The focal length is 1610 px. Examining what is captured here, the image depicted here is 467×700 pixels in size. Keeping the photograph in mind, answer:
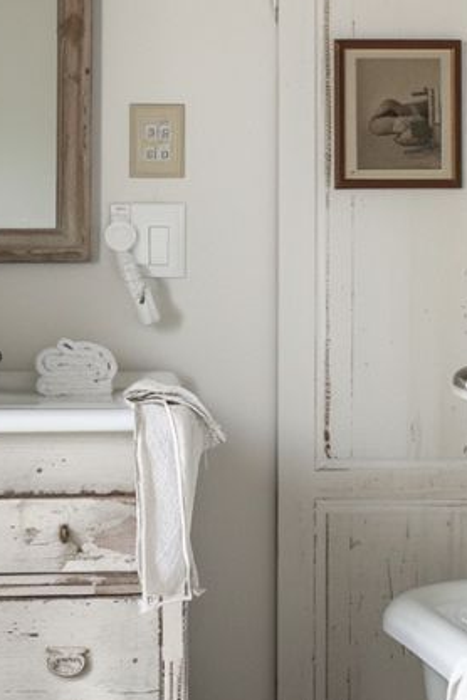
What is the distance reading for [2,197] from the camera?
3.35m

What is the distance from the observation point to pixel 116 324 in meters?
3.43

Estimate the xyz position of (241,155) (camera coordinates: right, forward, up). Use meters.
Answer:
(0.02, 3.45, 0.42)

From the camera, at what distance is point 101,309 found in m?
3.42

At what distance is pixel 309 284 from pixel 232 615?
733 mm

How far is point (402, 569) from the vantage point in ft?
11.5

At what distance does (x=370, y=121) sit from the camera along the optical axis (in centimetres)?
346

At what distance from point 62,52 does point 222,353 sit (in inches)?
28.4

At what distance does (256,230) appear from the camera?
3.46 meters

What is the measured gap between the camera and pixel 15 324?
3400 millimetres

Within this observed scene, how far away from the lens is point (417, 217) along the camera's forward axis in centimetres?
349

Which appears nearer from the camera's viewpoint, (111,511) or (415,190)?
(111,511)

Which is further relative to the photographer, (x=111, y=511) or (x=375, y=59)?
(x=375, y=59)

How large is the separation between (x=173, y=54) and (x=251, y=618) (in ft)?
4.02

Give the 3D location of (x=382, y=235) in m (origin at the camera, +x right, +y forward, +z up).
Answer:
(0.32, 3.48, 0.25)

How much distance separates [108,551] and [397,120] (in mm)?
1245

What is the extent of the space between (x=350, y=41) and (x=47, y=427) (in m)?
1.22

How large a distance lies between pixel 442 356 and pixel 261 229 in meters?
0.48

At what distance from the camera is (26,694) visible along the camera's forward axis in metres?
2.72

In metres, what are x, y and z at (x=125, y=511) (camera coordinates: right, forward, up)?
(-0.18, 2.74, -0.27)
